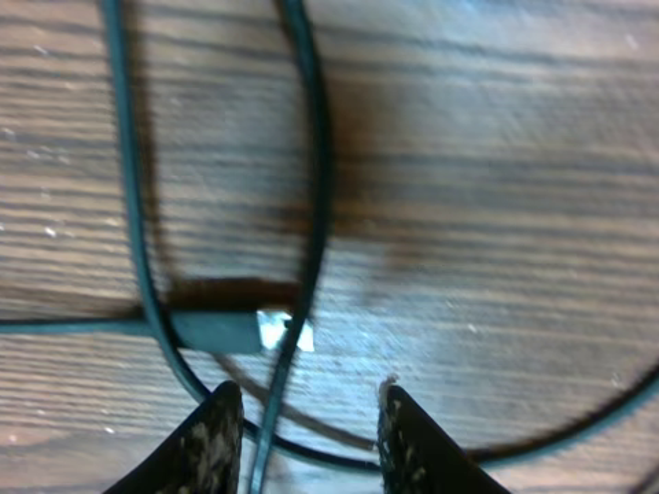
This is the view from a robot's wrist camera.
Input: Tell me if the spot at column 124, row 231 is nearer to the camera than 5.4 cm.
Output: no
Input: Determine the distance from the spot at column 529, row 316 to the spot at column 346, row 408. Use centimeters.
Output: My estimate is 6 cm.
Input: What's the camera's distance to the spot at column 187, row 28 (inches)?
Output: Roughly 4 in from the viewpoint.
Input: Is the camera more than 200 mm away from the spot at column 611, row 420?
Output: no
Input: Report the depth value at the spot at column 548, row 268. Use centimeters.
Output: It's about 11 cm away.
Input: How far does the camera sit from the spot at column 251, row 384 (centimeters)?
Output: Estimated at 13 cm.
